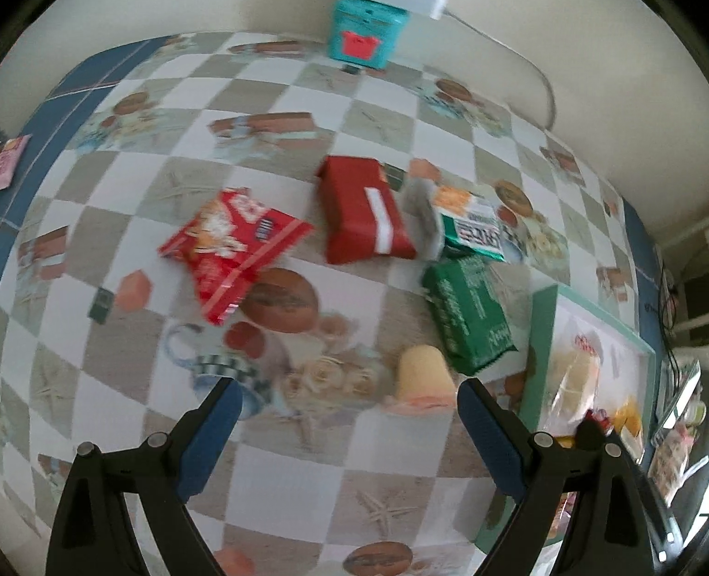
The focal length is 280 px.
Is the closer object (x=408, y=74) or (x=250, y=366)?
(x=250, y=366)

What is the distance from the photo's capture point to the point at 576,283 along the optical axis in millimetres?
240

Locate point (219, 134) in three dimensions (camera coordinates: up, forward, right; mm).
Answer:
(135, 200, -116)

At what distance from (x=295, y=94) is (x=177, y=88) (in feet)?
0.47

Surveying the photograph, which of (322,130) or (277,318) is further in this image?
(322,130)

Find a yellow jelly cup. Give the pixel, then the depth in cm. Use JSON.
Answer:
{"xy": [424, 372], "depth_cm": 15.1}

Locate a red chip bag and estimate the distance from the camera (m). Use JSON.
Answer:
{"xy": [231, 247], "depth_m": 0.134}

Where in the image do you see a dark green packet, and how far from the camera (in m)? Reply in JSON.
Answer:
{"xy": [469, 307], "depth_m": 0.172}

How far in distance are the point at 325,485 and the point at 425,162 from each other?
0.26 metres

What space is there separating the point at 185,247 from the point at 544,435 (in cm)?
19.7

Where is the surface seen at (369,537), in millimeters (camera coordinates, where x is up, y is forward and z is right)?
(-169, 137, 11)

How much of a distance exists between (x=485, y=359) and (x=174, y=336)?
200 mm

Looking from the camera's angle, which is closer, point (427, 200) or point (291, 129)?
point (427, 200)

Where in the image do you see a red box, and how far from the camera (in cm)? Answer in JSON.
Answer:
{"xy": [363, 210], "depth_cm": 17.1}

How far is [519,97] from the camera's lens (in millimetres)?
299

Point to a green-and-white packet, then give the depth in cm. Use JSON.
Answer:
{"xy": [471, 221], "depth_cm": 19.1}

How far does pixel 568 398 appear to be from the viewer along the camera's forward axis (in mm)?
150

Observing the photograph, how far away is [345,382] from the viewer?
16.7 cm

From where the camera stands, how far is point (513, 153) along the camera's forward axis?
0.28 meters

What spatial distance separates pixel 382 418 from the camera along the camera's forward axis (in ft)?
0.54

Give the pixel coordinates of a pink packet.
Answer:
(8, 164)

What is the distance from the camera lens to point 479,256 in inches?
7.17

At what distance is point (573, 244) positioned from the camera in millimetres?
257
